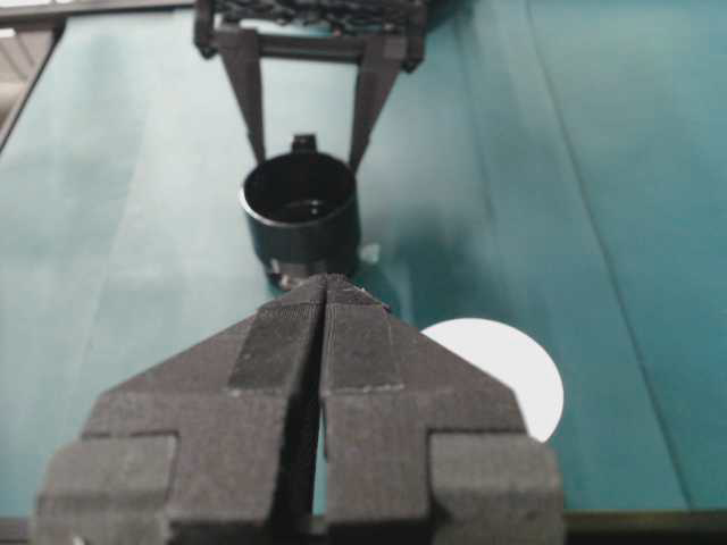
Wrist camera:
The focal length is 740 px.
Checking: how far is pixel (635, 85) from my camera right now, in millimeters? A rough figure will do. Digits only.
608

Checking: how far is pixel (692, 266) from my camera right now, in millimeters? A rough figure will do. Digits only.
474

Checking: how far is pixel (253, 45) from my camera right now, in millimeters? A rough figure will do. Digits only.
423

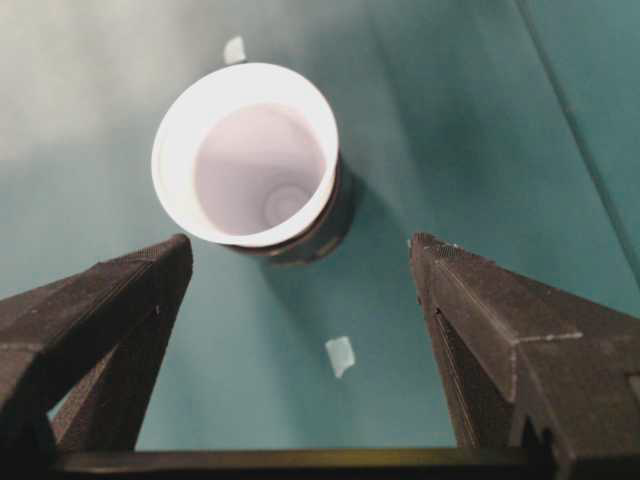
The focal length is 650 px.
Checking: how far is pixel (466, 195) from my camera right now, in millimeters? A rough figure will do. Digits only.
339

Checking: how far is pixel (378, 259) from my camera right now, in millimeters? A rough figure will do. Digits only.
343

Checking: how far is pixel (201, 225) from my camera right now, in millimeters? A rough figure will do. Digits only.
273

